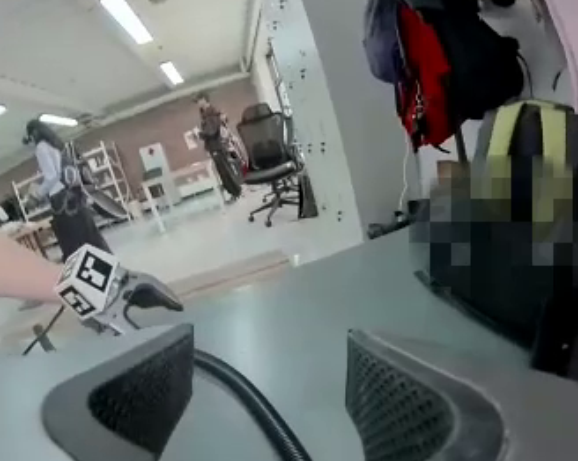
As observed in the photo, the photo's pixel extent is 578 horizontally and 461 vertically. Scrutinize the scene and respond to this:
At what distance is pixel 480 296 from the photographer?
47.2 centimetres

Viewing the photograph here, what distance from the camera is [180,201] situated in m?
4.331

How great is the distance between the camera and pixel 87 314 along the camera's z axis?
33.5 cm

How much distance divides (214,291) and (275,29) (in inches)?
67.17

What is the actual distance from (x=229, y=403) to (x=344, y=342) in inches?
11.04

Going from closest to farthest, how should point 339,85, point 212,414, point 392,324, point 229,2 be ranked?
point 212,414, point 392,324, point 339,85, point 229,2

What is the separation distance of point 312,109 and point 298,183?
3.199ft

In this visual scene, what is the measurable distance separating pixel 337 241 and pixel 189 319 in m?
1.199

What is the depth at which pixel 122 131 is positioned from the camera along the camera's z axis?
14.388 feet

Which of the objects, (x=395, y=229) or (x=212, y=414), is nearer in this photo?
(x=212, y=414)

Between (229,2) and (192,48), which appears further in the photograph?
(192,48)

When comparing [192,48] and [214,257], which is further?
[192,48]

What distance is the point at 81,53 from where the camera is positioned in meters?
2.682

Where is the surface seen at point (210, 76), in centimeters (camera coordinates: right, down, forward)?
(-144.1, -286.2, 433.9)

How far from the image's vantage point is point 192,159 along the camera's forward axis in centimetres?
470.1

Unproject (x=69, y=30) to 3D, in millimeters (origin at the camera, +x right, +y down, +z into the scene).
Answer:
(-2688, -2419, 2112)

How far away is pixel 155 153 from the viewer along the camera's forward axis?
4.219m

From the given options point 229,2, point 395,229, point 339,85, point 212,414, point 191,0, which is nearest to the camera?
point 212,414

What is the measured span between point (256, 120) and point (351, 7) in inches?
70.08

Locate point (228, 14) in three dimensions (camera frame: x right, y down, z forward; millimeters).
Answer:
(-887, -3272, 3233)

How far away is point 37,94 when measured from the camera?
2982mm

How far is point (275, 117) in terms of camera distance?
8.910 ft

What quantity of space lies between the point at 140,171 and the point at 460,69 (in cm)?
526.9
